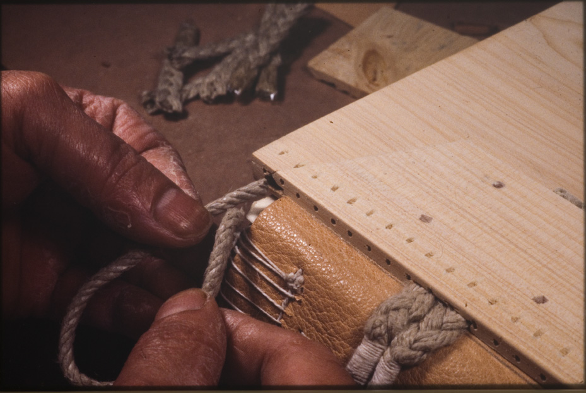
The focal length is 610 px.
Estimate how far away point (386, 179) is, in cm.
23.8
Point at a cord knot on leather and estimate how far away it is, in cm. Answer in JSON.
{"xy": [403, 335], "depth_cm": 21.0}
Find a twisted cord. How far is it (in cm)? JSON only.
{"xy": [137, 256], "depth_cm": 23.8}
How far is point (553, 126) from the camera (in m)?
0.26
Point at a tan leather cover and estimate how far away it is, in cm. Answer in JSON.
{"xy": [345, 298], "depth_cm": 22.1}
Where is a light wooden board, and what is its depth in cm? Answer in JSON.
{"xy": [384, 51], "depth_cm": 43.5}
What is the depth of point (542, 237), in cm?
22.1
